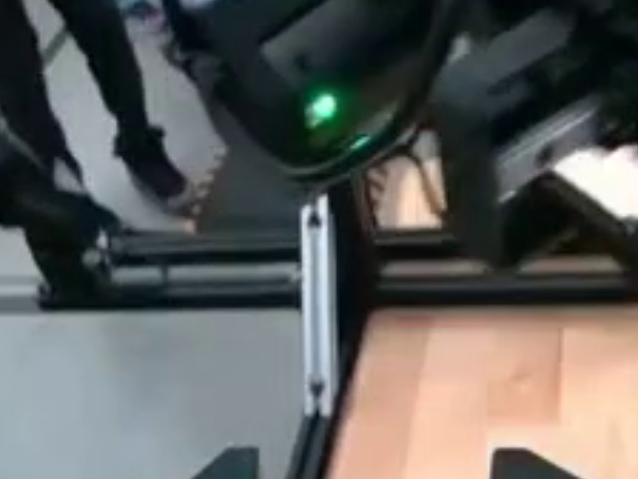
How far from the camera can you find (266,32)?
0.852ft

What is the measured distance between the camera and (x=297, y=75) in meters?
0.260

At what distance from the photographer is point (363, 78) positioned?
0.264 m

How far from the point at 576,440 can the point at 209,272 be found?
13.06 inches

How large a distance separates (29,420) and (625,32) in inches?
73.62

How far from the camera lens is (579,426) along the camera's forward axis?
0.577 metres

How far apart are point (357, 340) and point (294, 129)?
43.9 cm

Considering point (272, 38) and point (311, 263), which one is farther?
point (311, 263)

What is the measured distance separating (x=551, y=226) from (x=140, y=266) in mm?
602

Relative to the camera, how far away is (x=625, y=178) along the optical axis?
2.489 feet

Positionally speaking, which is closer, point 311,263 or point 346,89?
point 346,89

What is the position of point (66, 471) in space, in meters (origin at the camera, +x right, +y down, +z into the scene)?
(-0.495, 0.456, 1.769)

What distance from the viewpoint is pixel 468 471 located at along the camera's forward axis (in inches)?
22.42

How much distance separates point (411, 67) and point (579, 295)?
17.05 inches

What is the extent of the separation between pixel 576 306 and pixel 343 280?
168mm

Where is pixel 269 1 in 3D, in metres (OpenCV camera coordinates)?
(-0.014, -0.064, 0.260)

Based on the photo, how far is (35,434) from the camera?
73.55 inches

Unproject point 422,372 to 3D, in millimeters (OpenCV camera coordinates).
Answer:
(73, 93, 645)

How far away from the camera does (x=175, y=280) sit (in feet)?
2.513

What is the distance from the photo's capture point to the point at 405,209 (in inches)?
31.14
